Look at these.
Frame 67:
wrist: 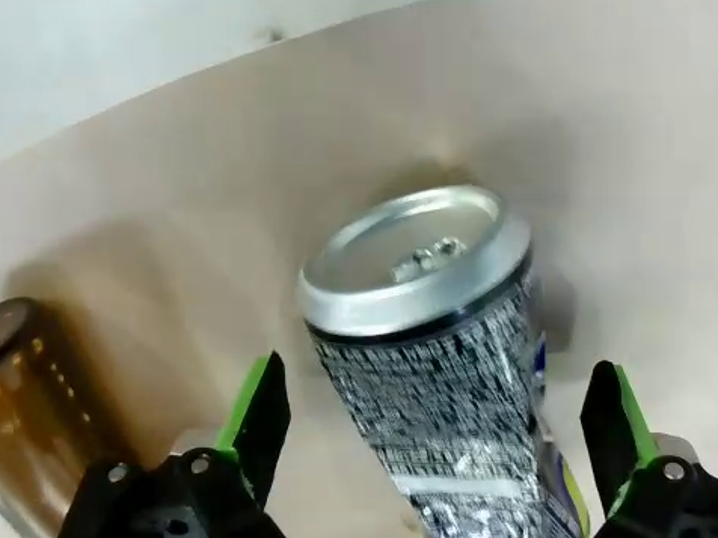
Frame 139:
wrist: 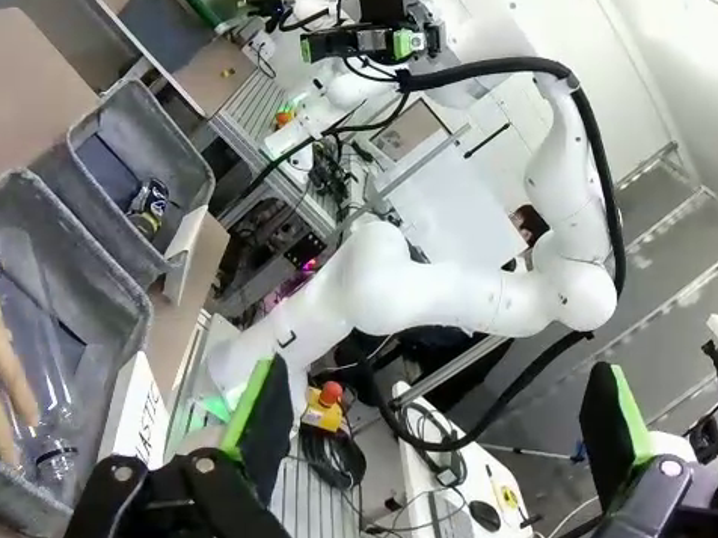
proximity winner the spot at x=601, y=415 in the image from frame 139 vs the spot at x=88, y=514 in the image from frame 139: The spot at x=88, y=514 in the image from frame 139
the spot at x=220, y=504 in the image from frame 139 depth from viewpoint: 9 centimetres
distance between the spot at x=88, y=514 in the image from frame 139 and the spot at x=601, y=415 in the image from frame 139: 12 centimetres
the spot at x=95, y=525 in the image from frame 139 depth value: 8 centimetres
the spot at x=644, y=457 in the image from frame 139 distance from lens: 10 centimetres
